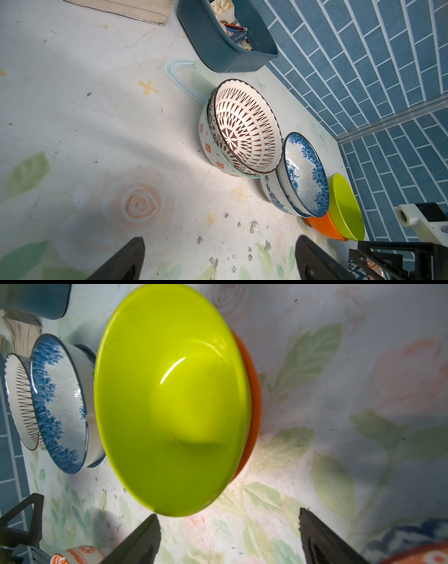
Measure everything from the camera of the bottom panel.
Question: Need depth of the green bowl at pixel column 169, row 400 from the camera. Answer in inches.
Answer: 5.2 in

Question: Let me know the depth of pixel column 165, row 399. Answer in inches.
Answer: 5.2 in

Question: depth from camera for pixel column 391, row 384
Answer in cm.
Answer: 10.1 cm

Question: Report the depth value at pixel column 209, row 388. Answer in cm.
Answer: 12.1 cm

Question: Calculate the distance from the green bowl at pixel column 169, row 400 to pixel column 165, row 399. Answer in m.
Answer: 0.004 m

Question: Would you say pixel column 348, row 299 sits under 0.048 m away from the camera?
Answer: No

